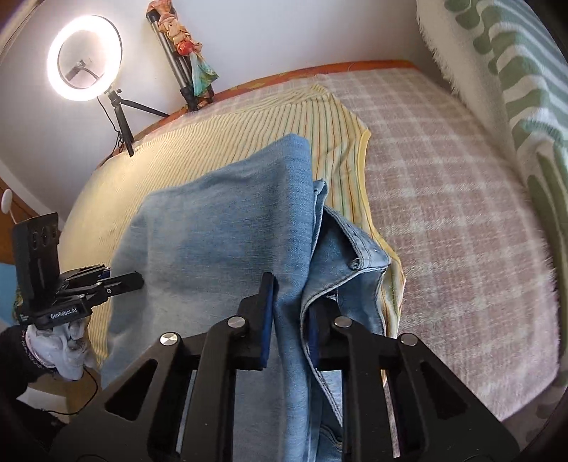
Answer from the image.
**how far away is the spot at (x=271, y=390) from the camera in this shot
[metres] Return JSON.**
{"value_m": 0.102}

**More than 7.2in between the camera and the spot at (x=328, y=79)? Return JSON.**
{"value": true}

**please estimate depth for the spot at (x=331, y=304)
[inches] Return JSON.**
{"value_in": 3.6}

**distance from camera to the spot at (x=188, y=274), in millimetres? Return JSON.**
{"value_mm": 163}

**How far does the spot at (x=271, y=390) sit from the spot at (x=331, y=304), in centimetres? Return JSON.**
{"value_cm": 6.9}

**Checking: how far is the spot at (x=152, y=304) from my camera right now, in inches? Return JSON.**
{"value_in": 6.6}

